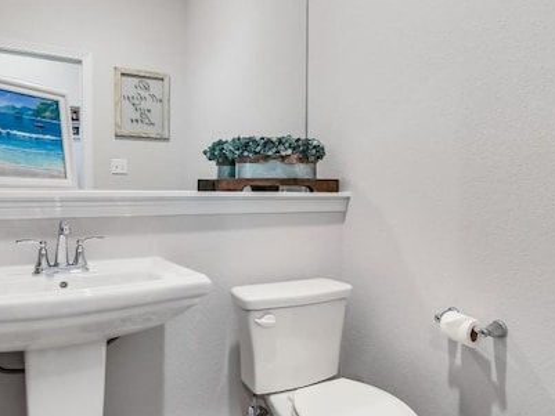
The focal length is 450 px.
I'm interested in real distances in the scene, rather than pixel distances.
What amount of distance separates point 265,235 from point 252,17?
1081 millimetres

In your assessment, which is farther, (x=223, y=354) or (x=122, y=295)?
(x=223, y=354)

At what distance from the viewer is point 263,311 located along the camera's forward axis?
5.01 ft

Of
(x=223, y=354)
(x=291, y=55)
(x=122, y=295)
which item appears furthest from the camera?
(x=291, y=55)

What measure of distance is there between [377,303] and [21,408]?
4.04 ft

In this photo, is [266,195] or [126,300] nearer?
[126,300]

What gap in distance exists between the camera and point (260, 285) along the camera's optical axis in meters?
1.68

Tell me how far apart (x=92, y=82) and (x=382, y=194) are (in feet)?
3.83

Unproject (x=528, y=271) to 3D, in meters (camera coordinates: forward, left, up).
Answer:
(1.24, -0.69, -0.18)

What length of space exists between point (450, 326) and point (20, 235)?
1281 millimetres

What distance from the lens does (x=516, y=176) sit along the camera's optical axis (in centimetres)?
126

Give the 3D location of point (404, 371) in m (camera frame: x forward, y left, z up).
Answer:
(1.64, -0.46, -0.59)

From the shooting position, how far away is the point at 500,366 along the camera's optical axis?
4.32 ft

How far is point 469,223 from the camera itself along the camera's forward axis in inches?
54.8

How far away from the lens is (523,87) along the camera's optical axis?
1.23 metres

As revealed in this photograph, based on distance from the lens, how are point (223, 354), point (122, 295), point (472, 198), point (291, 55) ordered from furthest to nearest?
point (291, 55)
point (223, 354)
point (472, 198)
point (122, 295)

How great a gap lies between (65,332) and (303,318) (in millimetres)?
793

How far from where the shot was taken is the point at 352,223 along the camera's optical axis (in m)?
1.88

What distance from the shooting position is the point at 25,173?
1467 millimetres

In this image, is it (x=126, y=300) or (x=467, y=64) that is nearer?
(x=126, y=300)

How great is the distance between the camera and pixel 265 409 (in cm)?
172

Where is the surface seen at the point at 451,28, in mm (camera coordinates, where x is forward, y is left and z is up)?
(1424, -558, 575)

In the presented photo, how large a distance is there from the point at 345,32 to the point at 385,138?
52 cm
